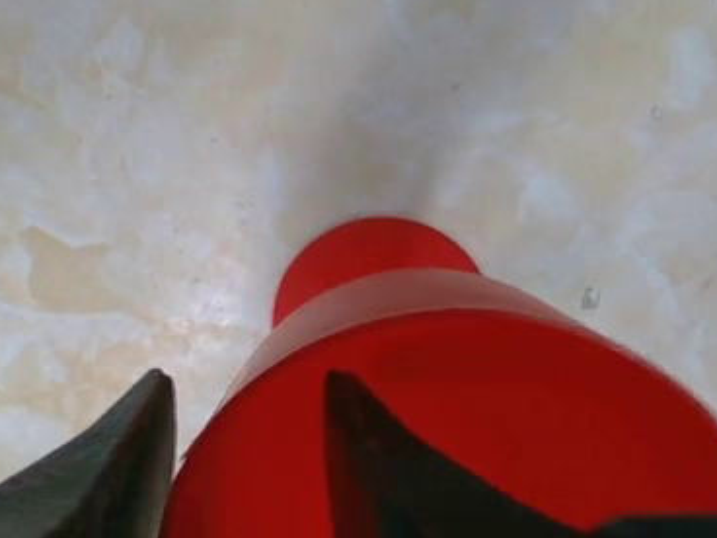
(1) Is it the surface at (423, 156) or the surface at (238, 451) that's closer to the camera?
Solution: That's the surface at (238, 451).
(2) Taking the surface at (242, 455) as the reference, how far behind it is the surface at (686, 312) in depth?
Solution: The surface at (686, 312) is farther by 13.2 cm.
(3) Can you tell if the surface at (306, 250) is more than 60 cm away from the camera? Yes or no?
Solution: no
